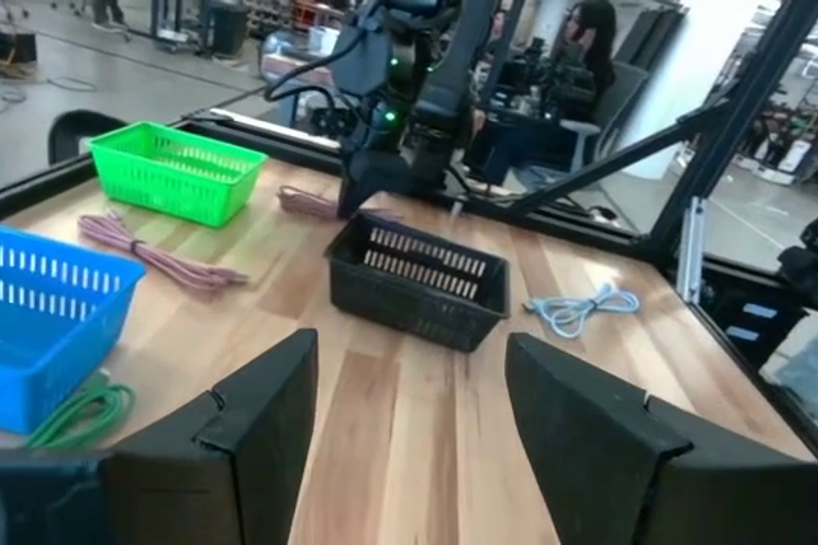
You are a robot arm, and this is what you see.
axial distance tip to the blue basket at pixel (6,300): 21 cm
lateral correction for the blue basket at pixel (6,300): left
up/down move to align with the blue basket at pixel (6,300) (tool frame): down: 8 cm
